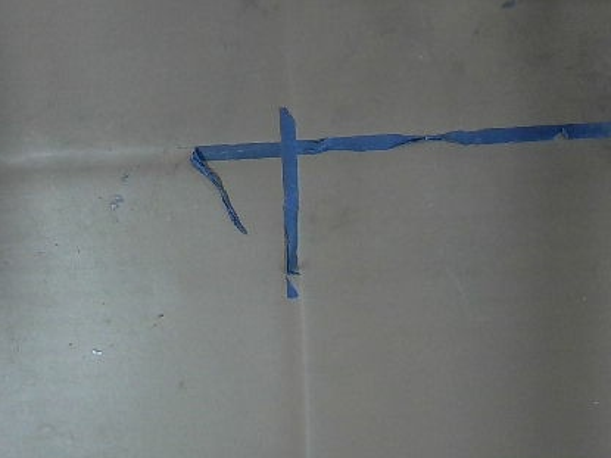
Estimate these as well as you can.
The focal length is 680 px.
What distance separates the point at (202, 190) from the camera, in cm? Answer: 45.9 centimetres
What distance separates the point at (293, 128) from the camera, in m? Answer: 0.457 metres
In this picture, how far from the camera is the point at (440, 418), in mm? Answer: 487 millimetres
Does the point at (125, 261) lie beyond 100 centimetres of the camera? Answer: no
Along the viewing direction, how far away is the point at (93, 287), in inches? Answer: 18.3 inches
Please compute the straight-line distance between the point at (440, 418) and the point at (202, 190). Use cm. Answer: 23.2 centimetres
